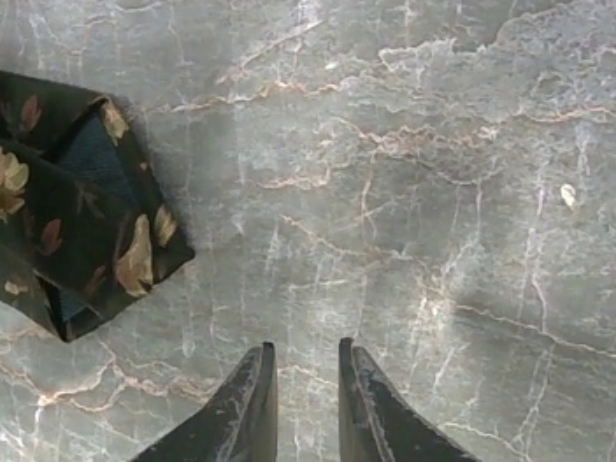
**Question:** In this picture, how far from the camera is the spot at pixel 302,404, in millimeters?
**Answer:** approximately 212 millimeters

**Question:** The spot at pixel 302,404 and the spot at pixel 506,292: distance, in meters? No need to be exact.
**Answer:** approximately 0.07 meters

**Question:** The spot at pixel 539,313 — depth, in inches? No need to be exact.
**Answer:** approximately 7 inches

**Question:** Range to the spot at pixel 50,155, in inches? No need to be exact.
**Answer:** approximately 10 inches

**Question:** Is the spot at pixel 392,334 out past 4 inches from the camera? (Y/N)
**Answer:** Y

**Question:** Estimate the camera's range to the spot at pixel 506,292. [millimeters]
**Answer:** approximately 184 millimeters

